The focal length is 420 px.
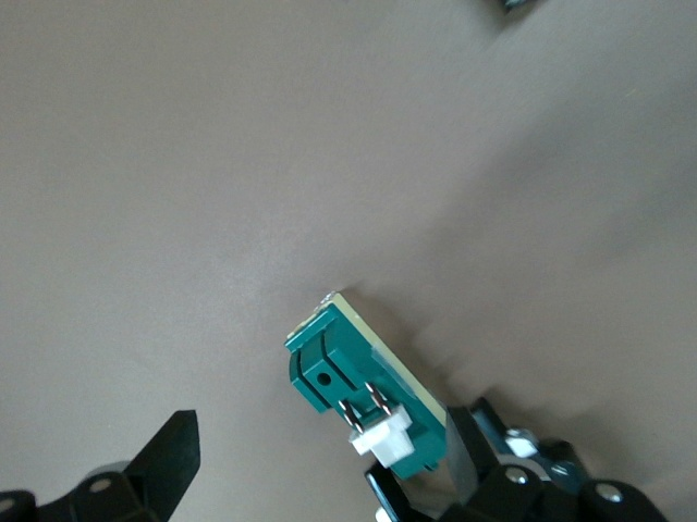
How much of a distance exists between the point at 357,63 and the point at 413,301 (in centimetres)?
14.3

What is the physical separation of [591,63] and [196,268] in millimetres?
267

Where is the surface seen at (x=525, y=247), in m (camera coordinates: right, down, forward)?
(0.099, -0.009, 0.238)

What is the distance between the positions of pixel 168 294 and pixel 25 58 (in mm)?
188

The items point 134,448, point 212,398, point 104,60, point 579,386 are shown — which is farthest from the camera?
point 134,448

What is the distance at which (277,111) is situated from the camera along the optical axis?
0.829 feet

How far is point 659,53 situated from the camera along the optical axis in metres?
0.198

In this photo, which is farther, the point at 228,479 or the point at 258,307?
the point at 228,479

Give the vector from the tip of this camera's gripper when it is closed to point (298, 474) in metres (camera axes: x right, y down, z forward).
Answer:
(-0.030, 0.107, 0.164)

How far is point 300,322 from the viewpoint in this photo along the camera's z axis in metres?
0.290

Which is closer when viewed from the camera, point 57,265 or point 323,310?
point 323,310

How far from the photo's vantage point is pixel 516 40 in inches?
8.29

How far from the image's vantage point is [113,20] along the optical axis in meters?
0.264

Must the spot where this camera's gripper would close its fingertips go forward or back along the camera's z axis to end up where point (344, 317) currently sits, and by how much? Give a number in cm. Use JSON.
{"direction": "forward", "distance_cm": 9.6}

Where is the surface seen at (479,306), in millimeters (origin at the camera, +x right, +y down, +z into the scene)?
(78, 26, 254)

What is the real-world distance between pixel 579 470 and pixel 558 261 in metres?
0.122

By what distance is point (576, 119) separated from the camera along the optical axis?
21.4 cm

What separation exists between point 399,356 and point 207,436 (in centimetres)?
18.2

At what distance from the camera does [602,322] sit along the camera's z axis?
0.238m

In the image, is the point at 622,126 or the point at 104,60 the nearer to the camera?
the point at 622,126

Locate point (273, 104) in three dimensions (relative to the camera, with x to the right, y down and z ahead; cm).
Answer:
(-4.6, -9.5, 25.2)

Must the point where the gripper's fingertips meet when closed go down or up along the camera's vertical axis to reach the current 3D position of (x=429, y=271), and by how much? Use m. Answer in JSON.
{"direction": "up", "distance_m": 0.055}

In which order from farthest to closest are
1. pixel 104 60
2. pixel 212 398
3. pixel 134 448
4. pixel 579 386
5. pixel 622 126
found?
pixel 134 448
pixel 212 398
pixel 104 60
pixel 579 386
pixel 622 126

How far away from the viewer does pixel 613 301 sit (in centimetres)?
23.4

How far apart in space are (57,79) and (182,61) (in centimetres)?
10.0

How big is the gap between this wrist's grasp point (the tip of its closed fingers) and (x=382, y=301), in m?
0.115

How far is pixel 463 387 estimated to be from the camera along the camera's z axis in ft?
0.893
